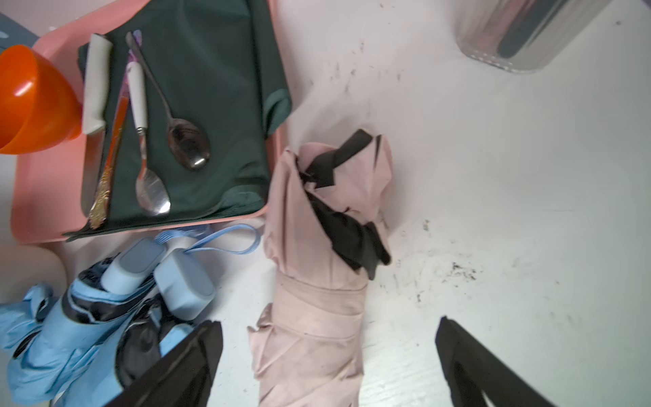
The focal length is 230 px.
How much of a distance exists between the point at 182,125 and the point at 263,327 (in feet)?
0.669

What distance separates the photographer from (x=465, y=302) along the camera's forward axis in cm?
16.3

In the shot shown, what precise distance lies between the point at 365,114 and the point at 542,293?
0.573 ft

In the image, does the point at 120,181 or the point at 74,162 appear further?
the point at 74,162

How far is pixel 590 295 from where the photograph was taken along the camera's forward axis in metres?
0.145

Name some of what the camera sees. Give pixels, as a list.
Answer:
- pink tray [45, 218]

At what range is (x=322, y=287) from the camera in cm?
13.8

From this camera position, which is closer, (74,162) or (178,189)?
(178,189)

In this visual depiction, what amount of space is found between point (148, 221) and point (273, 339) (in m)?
0.194

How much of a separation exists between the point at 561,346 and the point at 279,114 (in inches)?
9.89

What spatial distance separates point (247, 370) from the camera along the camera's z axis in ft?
0.657

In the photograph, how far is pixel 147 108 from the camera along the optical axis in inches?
10.18

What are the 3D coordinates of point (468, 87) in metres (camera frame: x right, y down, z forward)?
(0.111, -0.083, 0.179)

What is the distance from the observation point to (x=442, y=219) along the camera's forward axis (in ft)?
0.567

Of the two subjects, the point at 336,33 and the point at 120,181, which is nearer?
the point at 336,33

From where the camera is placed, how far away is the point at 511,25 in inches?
5.63

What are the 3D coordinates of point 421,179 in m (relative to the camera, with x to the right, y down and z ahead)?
(0.075, -0.016, 0.180)

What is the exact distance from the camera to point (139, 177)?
0.797ft
